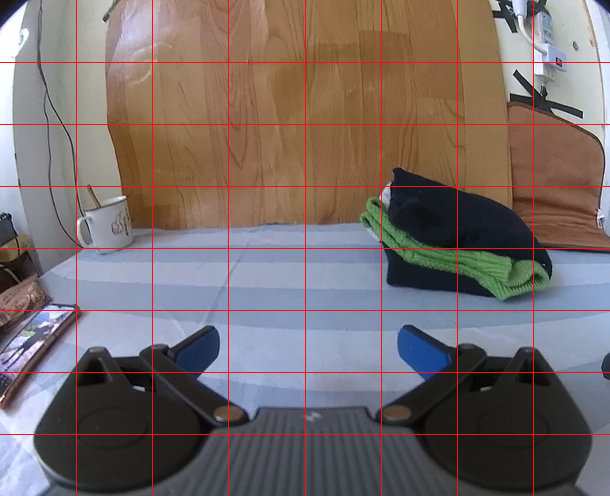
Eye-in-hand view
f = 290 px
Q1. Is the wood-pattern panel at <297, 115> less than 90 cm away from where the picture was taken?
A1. Yes

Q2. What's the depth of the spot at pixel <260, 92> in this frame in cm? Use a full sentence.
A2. The depth of the spot at pixel <260, 92> is 39.1 cm.

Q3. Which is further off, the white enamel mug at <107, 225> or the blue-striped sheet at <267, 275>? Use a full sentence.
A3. Between the white enamel mug at <107, 225> and the blue-striped sheet at <267, 275>, the object deeper in the scene is the white enamel mug.

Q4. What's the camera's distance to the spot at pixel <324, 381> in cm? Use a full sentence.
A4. The picture puts the spot at pixel <324, 381> at a depth of 17.4 cm.

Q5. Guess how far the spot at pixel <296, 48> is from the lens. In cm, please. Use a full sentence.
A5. In camera coordinates, the spot at pixel <296, 48> has a depth of 35.2 cm.

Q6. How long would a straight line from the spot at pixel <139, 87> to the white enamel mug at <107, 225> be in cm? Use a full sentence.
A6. The Euclidean distance from the spot at pixel <139, 87> to the white enamel mug at <107, 225> measures 26.2 cm.

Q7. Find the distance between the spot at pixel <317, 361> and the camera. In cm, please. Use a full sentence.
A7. The spot at pixel <317, 361> lies at roughly 19.1 cm from the camera.

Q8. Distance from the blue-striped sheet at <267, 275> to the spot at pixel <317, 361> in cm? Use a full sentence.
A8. As the crow flies, the spot at pixel <317, 361> to the blue-striped sheet at <267, 275> is 13.7 cm.

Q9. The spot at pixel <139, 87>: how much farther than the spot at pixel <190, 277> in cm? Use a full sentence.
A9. Relative to the spot at pixel <190, 277>, the spot at pixel <139, 87> is further back by 7.0 cm.

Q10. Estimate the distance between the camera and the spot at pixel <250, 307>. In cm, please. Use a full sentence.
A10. From the viewpoint of this photo, the spot at pixel <250, 307> is 25.1 cm away.

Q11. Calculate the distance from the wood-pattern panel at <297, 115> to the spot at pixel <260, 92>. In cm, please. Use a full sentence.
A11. The segment joining the wood-pattern panel at <297, 115> and the spot at pixel <260, 92> has a length of 7.3 cm.

